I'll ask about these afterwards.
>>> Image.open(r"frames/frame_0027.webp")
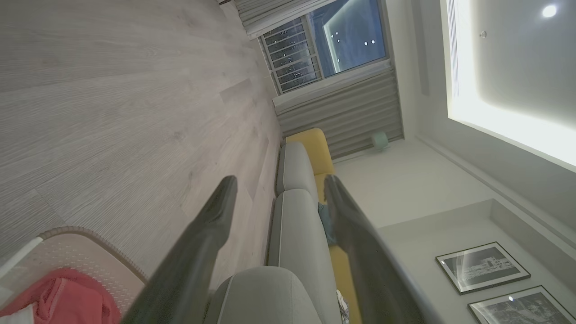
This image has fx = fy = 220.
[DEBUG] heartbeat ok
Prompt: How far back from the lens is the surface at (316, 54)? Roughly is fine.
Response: 12 feet.

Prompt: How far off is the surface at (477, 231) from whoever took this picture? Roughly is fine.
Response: 7 feet.

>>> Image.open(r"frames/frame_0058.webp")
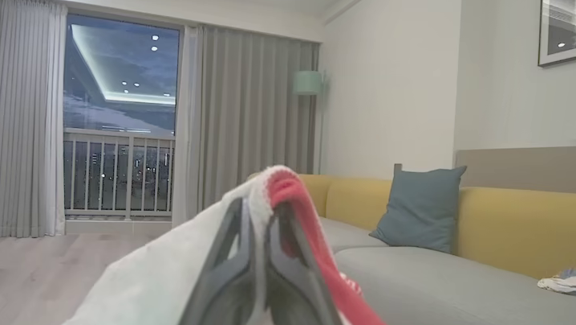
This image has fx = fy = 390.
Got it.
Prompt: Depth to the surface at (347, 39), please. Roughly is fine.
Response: 12 feet.

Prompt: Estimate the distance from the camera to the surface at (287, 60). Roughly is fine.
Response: 13 feet.

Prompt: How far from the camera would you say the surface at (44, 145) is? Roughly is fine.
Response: 10 feet.

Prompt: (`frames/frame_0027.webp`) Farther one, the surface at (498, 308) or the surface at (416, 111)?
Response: The surface at (416, 111).

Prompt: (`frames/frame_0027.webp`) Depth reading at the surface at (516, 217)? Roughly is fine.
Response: 7 feet.

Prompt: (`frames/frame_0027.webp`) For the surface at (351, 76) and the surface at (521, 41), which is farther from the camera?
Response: The surface at (351, 76).

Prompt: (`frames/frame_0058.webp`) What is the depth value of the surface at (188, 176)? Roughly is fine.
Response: 12 feet.

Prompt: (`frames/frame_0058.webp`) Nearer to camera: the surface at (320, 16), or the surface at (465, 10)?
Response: The surface at (465, 10).

